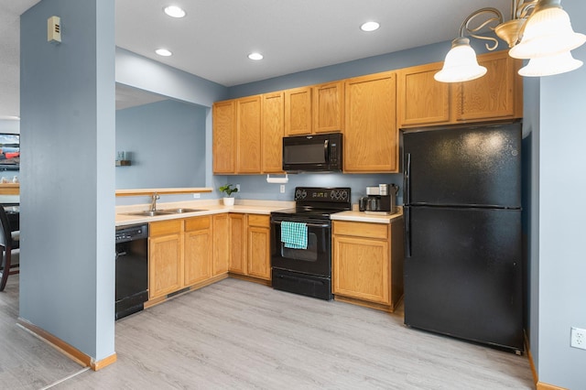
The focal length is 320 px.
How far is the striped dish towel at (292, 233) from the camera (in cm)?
343.8
